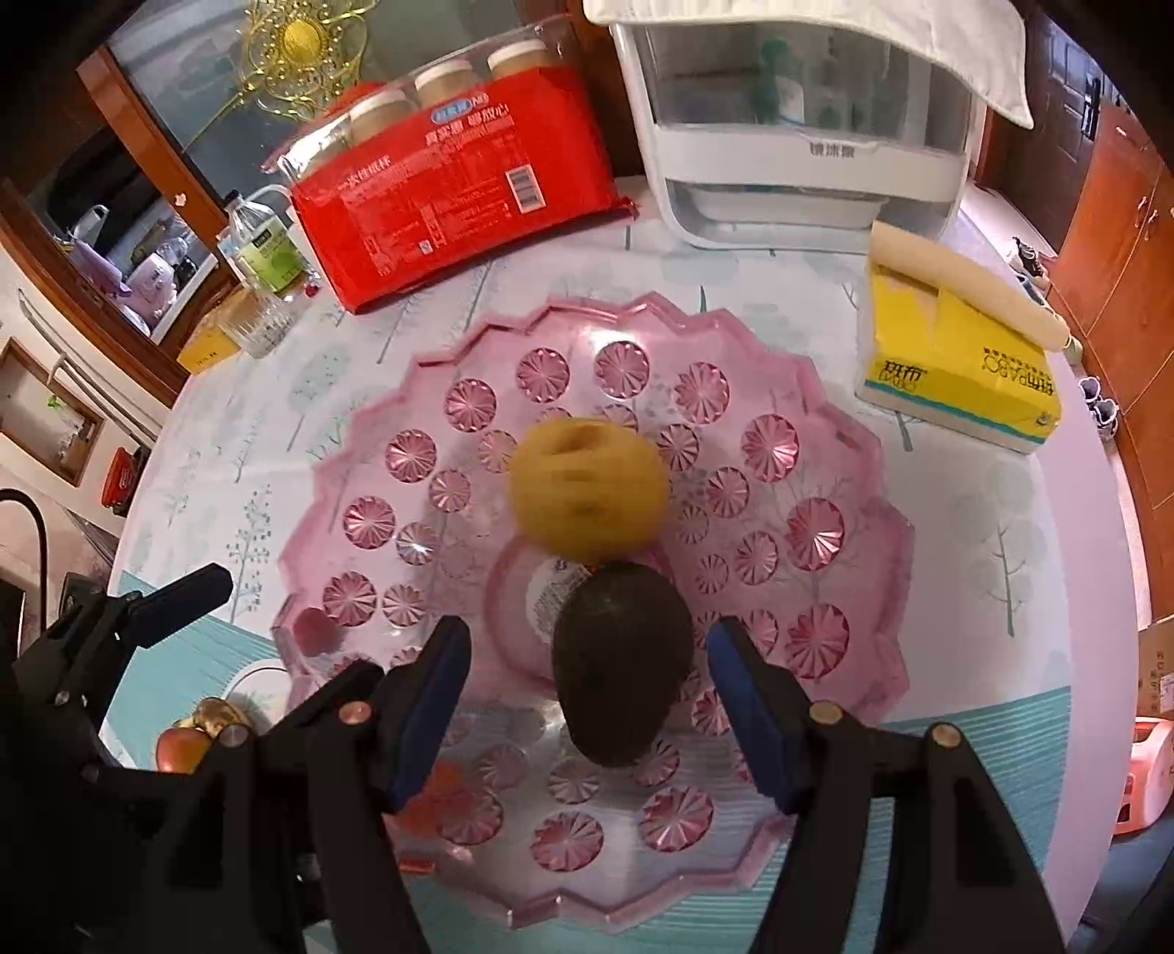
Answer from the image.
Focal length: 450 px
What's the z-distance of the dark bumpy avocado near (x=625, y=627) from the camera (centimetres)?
15.4 centimetres
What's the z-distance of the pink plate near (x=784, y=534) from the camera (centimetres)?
17.7 centimetres
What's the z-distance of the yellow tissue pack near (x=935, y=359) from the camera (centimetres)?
17.3 centimetres
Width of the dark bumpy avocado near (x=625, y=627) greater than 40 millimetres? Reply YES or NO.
YES
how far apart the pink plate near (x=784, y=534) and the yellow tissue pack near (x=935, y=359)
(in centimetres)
13.3 centimetres
